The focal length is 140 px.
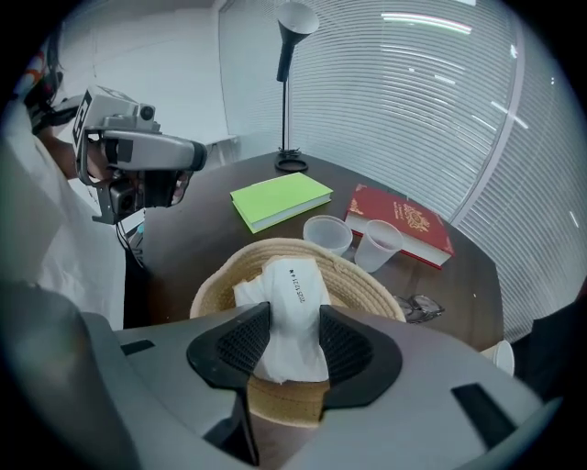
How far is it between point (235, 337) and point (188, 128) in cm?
187.1

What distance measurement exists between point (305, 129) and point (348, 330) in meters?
0.94

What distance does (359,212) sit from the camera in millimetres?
269

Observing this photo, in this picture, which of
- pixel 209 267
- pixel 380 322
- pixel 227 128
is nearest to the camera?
pixel 380 322

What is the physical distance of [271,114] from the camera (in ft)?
2.64

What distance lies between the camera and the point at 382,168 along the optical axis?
21.32 inches

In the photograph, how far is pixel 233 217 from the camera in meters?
0.33

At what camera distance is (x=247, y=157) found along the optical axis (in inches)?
51.81

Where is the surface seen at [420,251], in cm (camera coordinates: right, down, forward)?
(27.6, 3.4, 24.1)

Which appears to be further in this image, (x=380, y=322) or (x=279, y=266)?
(x=279, y=266)

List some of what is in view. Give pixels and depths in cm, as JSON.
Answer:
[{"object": "tissue pack", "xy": [293, 295], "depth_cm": 10.9}]

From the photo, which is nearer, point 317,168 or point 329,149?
point 317,168

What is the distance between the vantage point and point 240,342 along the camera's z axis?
0.07 meters

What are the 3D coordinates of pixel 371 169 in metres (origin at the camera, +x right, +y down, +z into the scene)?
(0.373, -0.324, 0.581)

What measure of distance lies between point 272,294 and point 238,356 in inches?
2.21

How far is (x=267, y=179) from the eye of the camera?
0.47m

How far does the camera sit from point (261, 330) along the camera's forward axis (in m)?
0.10

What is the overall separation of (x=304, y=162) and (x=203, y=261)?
54.6 centimetres
